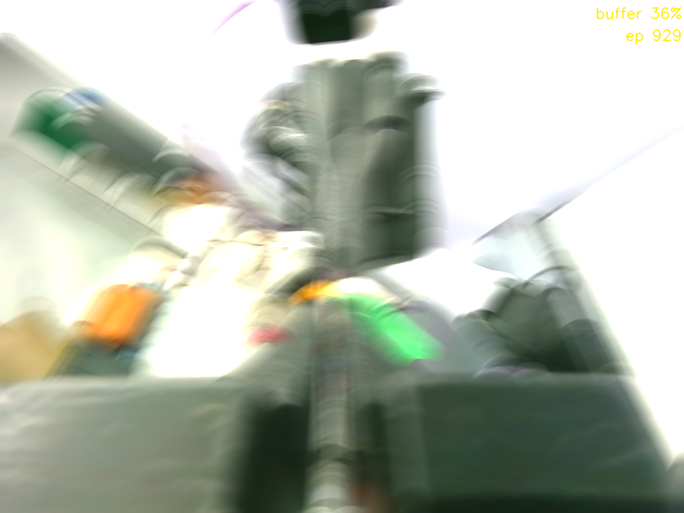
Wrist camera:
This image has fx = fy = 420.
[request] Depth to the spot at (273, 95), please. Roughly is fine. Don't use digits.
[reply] thirty centimetres
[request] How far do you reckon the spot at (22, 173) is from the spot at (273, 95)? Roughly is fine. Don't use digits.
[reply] three hundred twelve centimetres
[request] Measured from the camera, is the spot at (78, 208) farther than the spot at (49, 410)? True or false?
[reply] true
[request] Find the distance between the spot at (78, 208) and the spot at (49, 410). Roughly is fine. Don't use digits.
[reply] three hundred twenty-five centimetres
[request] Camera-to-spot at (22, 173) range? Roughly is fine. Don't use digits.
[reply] two hundred sixty-seven centimetres
